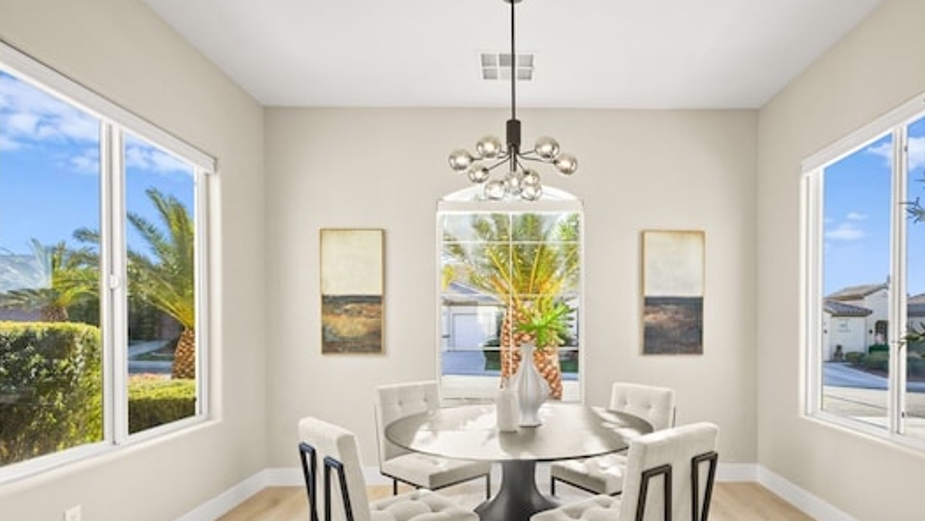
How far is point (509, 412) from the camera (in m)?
2.56
